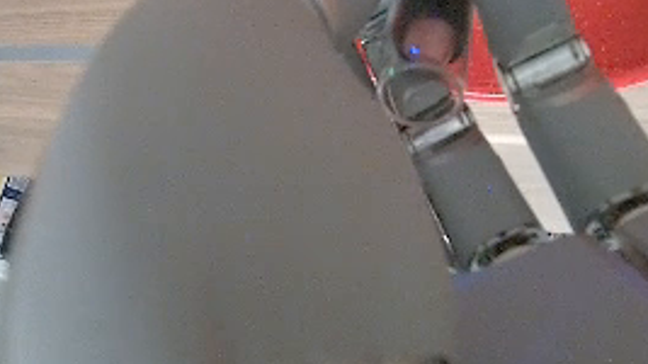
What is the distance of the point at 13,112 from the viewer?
0.48m

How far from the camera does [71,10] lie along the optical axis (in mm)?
311

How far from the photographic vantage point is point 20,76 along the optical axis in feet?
1.34

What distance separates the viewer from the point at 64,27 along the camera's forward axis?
0.33 metres

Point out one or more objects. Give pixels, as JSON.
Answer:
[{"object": "small dark lipstick", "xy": [423, 25]}]
